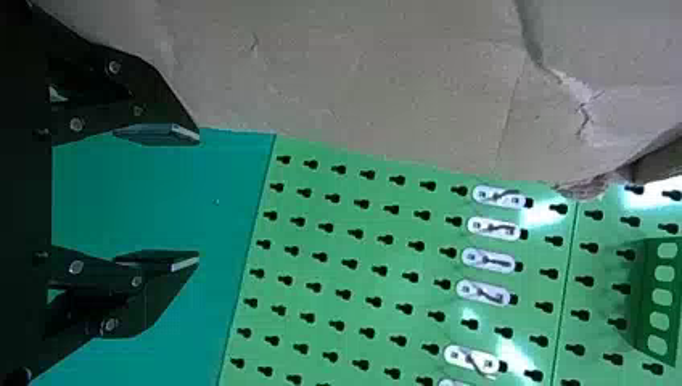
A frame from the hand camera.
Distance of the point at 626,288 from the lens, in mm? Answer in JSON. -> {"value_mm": 497}
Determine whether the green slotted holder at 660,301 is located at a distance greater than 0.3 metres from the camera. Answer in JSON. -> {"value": true}
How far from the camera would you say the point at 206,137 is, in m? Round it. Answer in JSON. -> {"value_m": 0.65}
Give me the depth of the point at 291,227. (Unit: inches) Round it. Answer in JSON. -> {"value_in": 23}
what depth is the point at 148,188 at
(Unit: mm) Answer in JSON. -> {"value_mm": 658}
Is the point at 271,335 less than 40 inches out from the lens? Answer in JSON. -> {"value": true}
